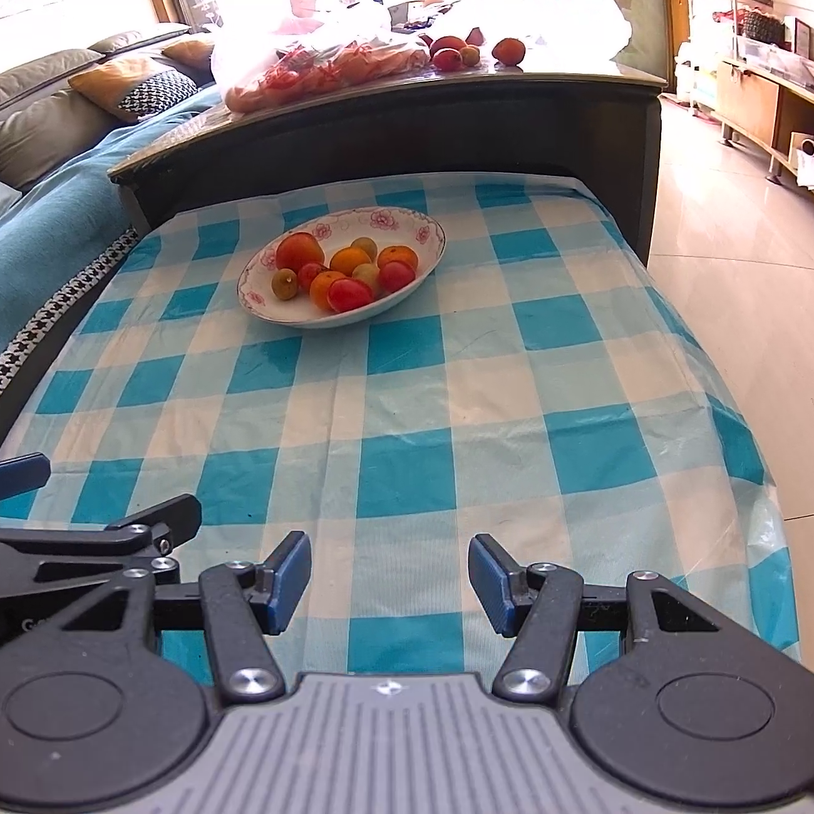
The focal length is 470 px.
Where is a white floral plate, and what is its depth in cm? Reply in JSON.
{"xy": [389, 224], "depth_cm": 41.9}
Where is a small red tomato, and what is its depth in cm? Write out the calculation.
Position in the image: (347, 295)
Endpoints: (327, 298), (370, 289)
Size in pixels = √((370 − 327)² + (298 − 289)²) = 44 px
Physical size ≈ 3.2 cm
Depth = focal length × physical size / size in pixels = 470 × 3.2 / 44 = 34.2 cm
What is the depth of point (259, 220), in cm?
49.9
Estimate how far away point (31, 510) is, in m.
0.298
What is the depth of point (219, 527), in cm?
26.7
